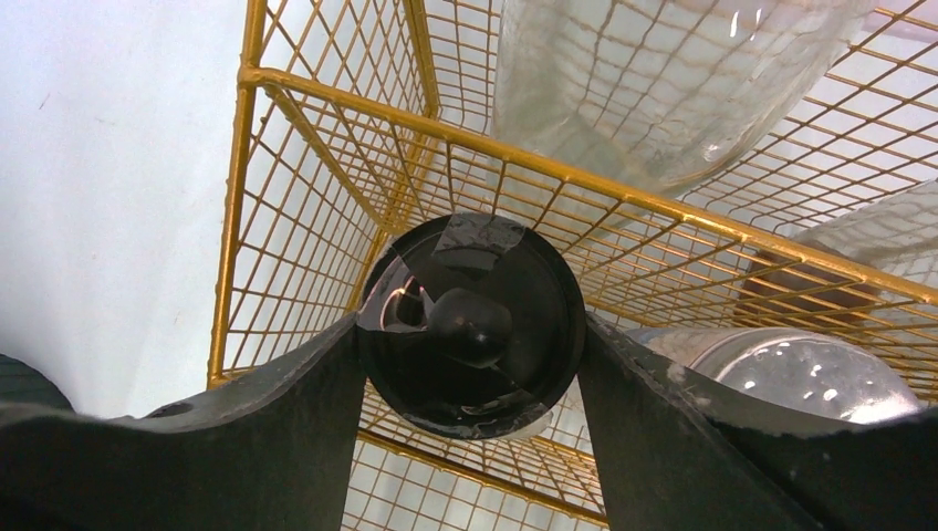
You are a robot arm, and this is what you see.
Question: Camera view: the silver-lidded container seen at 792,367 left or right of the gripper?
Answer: Right

